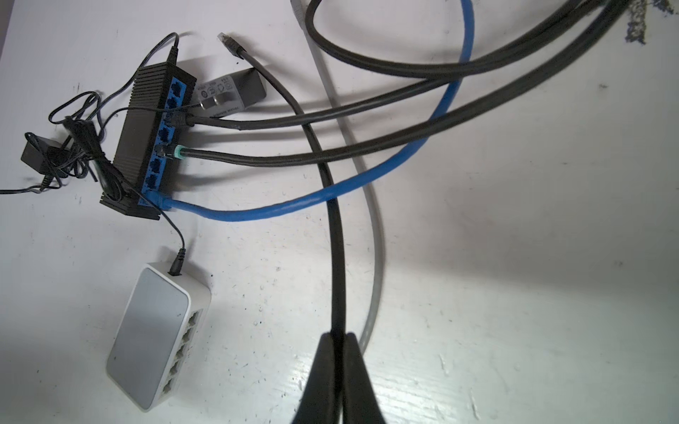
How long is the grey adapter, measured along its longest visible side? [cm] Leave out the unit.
7.3
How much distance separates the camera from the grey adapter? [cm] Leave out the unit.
20.7
